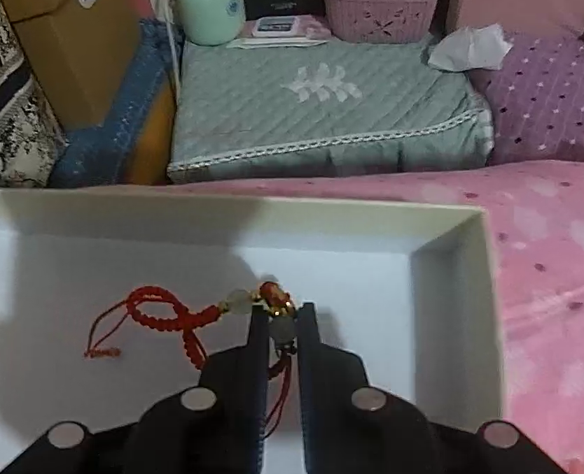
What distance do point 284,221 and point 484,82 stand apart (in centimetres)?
55.4

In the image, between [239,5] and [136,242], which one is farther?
[239,5]

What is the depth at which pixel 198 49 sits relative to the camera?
0.68m

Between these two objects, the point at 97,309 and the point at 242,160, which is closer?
the point at 97,309

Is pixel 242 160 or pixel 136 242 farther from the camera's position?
pixel 242 160

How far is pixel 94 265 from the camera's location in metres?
0.16

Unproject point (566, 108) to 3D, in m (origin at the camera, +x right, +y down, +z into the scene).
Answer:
(0.388, -0.173, 0.498)

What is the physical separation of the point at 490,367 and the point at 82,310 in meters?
0.14

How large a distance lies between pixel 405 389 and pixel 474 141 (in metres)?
0.51

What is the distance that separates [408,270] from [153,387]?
0.328 feet

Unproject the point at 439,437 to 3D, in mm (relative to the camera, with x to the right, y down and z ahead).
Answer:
(27, 37, 70)

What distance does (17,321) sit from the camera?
0.15 meters

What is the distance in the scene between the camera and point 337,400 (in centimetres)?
8.1

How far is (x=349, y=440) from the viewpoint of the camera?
0.233 ft

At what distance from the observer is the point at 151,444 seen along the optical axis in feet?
0.20

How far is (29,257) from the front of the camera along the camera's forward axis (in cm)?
16.2

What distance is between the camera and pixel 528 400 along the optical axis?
0.422 feet
